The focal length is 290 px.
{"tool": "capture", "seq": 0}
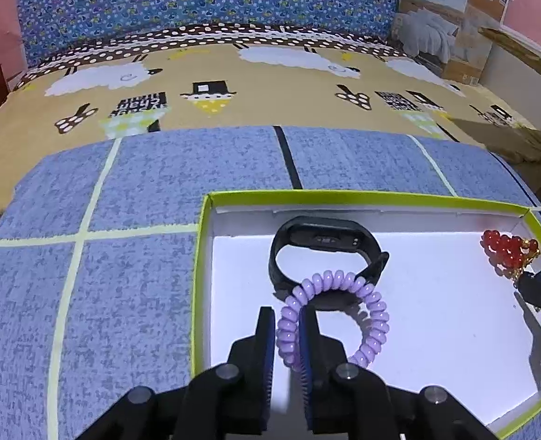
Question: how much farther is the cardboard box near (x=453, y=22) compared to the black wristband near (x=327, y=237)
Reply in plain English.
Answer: 58.2 cm behind.

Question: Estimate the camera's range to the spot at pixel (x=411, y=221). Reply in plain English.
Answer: Roughly 18.3 cm from the viewpoint.

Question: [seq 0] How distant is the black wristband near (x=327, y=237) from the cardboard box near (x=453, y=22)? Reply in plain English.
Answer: My estimate is 118.6 cm.

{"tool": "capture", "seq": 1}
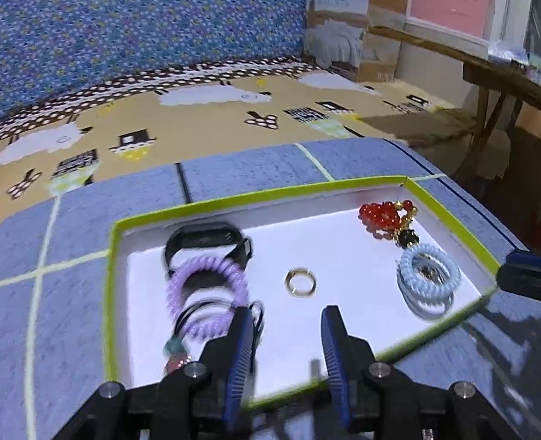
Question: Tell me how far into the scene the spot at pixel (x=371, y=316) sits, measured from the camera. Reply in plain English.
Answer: The spot at pixel (x=371, y=316) sits about 18.0 cm away.

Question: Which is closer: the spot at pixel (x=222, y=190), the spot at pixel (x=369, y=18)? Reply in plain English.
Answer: The spot at pixel (x=222, y=190) is nearer the lens.

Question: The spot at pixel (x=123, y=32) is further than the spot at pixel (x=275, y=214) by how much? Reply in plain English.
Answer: 64.2 cm behind.

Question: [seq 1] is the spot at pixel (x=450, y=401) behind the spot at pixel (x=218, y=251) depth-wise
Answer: no

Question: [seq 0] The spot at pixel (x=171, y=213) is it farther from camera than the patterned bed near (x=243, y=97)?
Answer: no

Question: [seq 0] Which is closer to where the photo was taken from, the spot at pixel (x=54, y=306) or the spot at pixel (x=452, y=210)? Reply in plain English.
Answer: The nearer one is the spot at pixel (x=54, y=306).

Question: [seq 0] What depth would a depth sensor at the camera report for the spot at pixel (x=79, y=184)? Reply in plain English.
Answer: About 20.0 cm from the camera.

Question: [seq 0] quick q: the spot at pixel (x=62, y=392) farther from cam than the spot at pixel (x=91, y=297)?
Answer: no

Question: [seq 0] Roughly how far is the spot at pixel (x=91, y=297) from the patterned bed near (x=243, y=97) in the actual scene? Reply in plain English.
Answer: Roughly 44.6 cm.

